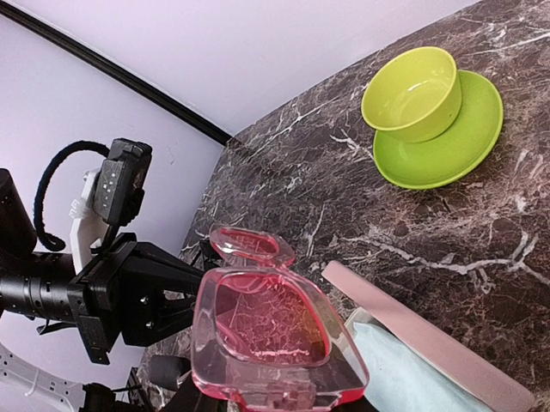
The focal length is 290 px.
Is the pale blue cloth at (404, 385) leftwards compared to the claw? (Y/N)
N.
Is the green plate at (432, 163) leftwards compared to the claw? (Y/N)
N.
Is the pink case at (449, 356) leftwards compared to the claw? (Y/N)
N.
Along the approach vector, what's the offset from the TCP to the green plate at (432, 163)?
18.1 centimeters.
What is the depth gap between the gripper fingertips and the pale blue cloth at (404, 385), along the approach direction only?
3.8 centimeters.
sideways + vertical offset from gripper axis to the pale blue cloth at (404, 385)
Right 10.1 centimeters; down 10.7 centimeters.
